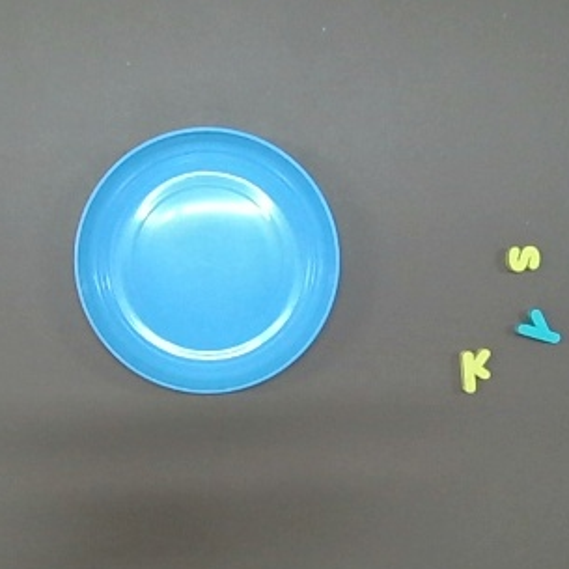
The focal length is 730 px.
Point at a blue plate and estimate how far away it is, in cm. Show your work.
Location: (208, 237)
Endpoints: (207, 127), (207, 392)
Apparent size = 392 - 127 = 265 px
Physical size ≈ 19.8 cm
Distance = focal length · physical size / apparent size = 730 · 19.8 / 265 = 54.5 cm
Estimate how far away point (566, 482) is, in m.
0.582
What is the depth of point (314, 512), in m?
0.583
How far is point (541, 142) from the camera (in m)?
0.556
